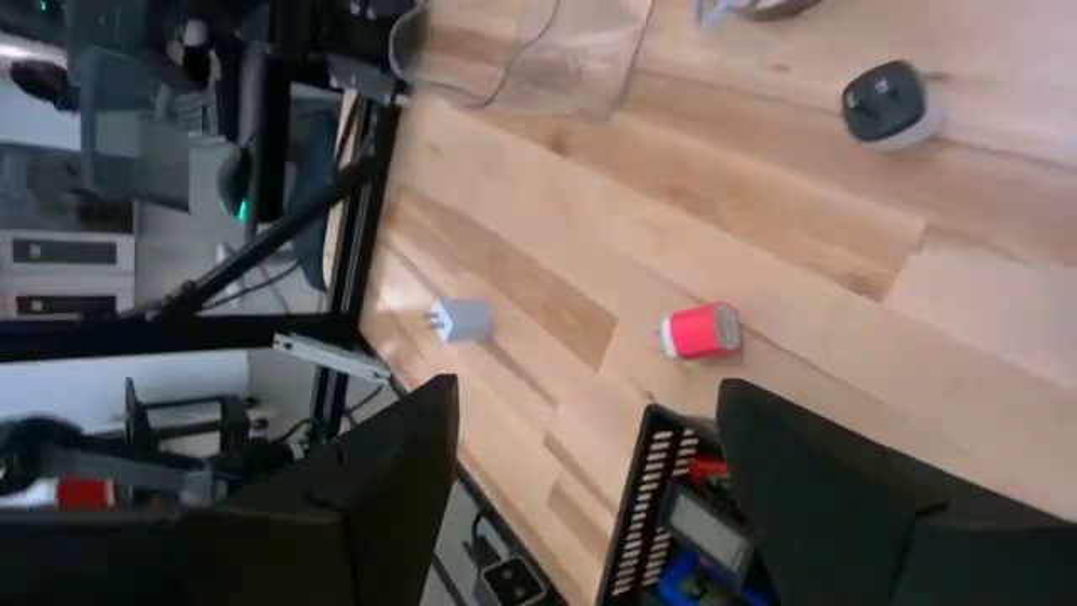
Give me the depth of the white plug block at pixel [458, 318]. Measure in inches. Use a full sentence. Answer: The white plug block at pixel [458, 318] is at a depth of 19.1 inches.
length the white plug block at pixel [458, 318] please
Measure in inches. Use a full sentence. Answer: The physical length of the white plug block at pixel [458, 318] comes to roughly 2.3 inches.
Tell me if the white plug block at pixel [458, 318] would slide into a 1 inch opening without touching the sides. Answer: no
